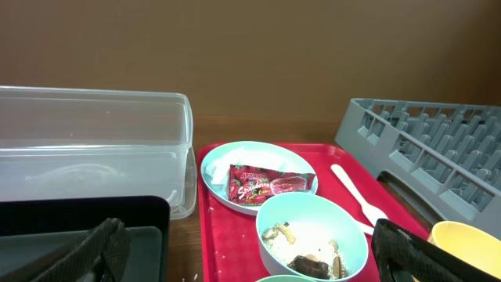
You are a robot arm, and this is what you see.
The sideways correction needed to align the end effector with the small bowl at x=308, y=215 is 2.9 in to the right.
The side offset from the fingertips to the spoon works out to 6.7 in to the right.
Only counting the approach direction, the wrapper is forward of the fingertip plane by 9.2 in.
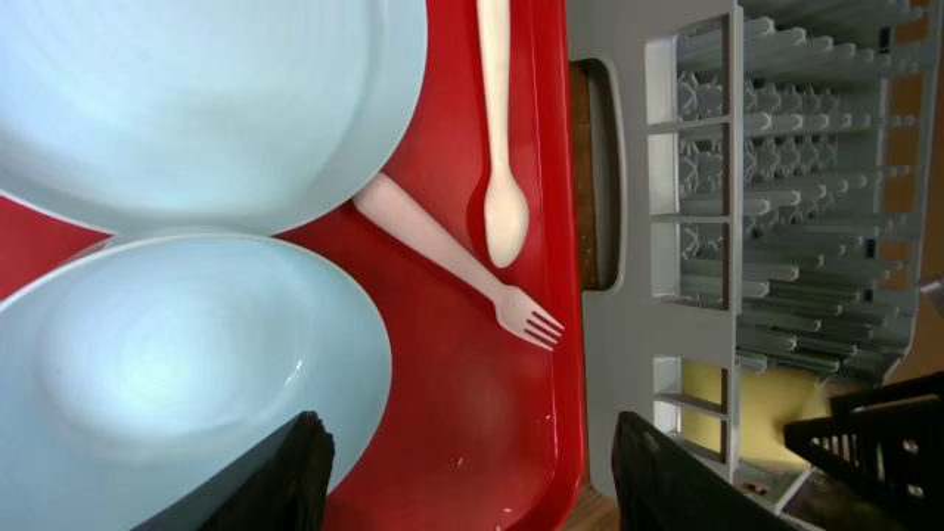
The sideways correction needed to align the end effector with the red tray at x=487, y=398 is 0.3 in to the right.
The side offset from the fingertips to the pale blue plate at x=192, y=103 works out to 4.1 in to the left.
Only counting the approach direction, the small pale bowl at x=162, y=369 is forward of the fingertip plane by 2.8 in.
